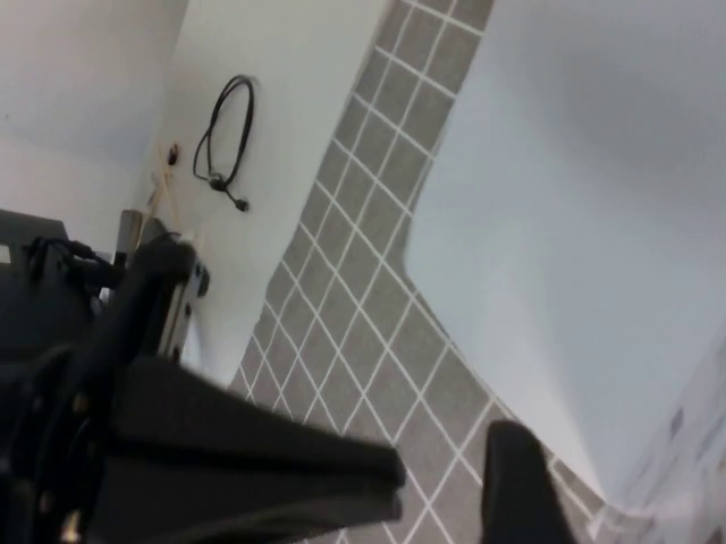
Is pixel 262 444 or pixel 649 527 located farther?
pixel 649 527

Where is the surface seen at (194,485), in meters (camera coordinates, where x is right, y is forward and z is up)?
(-0.043, 0.177, -0.051)

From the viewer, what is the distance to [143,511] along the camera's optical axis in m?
0.174

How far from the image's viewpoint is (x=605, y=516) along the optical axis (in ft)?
0.974

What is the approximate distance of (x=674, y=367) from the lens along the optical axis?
0.277m

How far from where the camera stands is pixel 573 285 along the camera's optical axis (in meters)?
0.331

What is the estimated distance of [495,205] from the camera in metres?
0.388

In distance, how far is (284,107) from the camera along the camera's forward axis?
67.9cm

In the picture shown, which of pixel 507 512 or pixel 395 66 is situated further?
pixel 395 66

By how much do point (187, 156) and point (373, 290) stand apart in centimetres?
54.8

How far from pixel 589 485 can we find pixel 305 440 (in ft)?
0.572

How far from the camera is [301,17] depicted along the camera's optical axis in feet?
2.223

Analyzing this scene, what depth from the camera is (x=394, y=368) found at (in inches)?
17.50

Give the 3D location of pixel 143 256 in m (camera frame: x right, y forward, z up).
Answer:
(-0.070, 0.222, 0.010)

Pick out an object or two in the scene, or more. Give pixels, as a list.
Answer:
- black cable (224,136)

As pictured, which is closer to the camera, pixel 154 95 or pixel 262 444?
pixel 262 444

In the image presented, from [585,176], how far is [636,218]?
1.55 inches

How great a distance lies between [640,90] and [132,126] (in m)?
1.069
